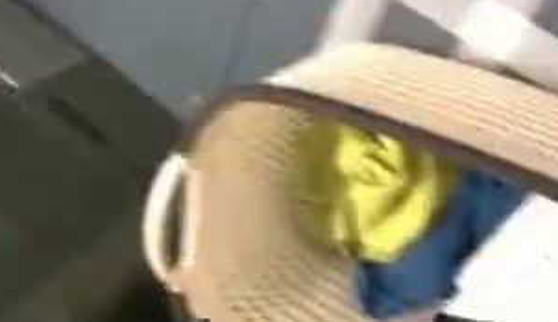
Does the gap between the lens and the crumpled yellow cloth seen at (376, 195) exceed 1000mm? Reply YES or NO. NO
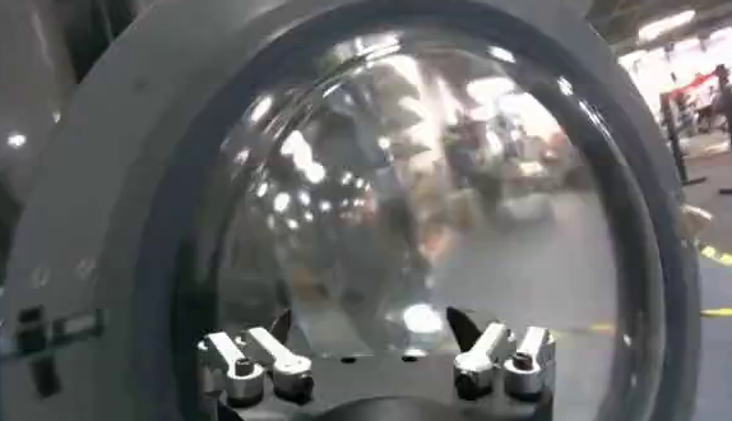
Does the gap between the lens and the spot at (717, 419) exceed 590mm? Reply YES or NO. YES
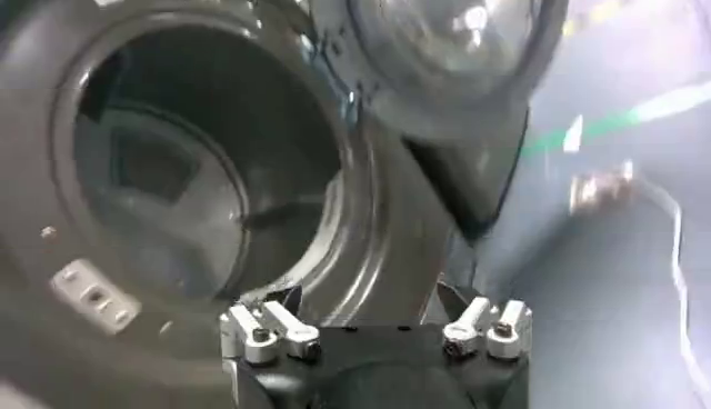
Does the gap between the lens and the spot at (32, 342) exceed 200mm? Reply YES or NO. YES
